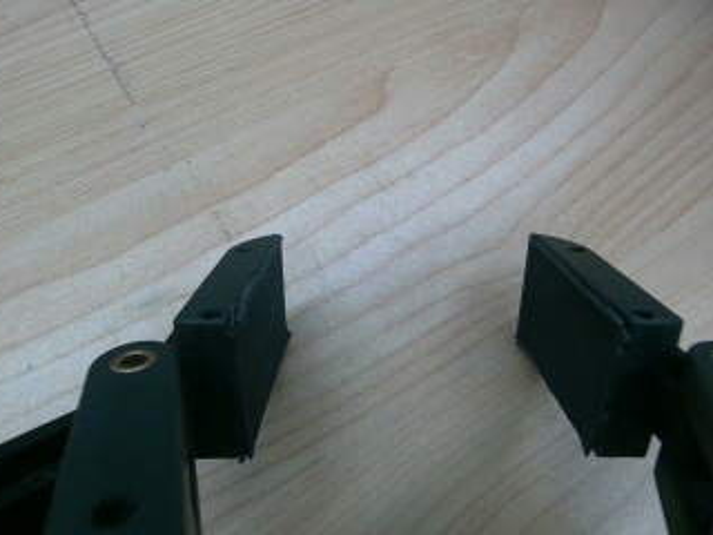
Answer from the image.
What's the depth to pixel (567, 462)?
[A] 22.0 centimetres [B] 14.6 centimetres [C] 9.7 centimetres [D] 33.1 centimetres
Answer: C
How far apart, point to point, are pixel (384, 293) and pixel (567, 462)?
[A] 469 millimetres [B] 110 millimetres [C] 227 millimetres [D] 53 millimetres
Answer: D
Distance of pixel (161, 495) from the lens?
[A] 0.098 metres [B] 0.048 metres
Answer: B
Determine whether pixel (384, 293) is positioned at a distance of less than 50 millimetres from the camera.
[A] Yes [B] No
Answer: B
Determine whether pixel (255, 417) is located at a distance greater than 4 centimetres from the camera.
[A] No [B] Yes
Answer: B
